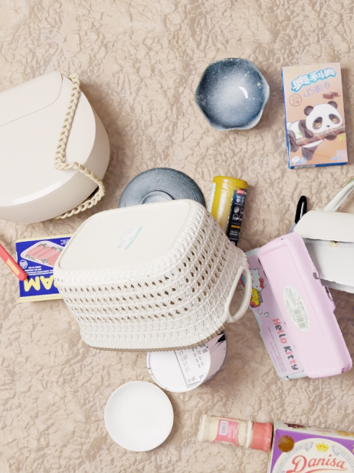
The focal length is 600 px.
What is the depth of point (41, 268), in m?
0.874
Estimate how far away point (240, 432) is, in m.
0.871
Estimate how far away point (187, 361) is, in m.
0.797
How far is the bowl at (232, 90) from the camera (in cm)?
89.7
